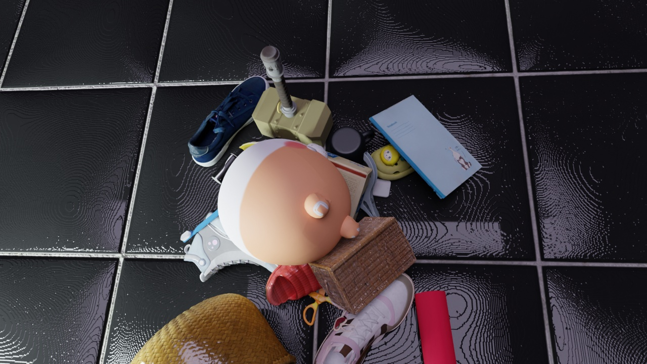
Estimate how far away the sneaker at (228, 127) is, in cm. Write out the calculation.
Edge pixels: (265, 78), (194, 161)
True size parallel to the image plane ≈ 28.3 cm
Size in the image = sqrt((265 - 194)^2 + (161 - 78)^2) = 109 px
Focal length ≈ 460 px
Depth = focal length * true size / size in the image = 460 * 28.3 / 109 = 119.4 cm
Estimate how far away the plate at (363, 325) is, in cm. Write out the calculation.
Edge pixels: (339, 329), (381, 329)
True size parallel to the image plane ≈ 9.3 cm
Size in the image = 381 - 339 = 42 px
Depth = focal length * true size / size in the image = 460 * 9.3 / 42 = 101.9 cm
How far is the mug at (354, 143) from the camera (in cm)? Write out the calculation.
Edge pixels: (330, 136), (365, 150)
True size parallel to the image plane ≈ 9.3 cm
Size in the image = sqrt((365 - 330)^2 + (150 - 136)^2) = 38 px
Depth = focal length * true size / size in the image = 460 * 9.3 / 38 = 112.6 cm
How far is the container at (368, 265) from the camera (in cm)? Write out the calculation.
Edge pixels: (326, 293), (402, 229)
True size parallel to the image plane ≈ 20.9 cm
Size in the image = sqrt((402 - 326)^2 + (293 - 229)^2) = 99 px
Depth = focal length * true size / size in the image = 460 * 20.9 / 99 = 97.1 cm
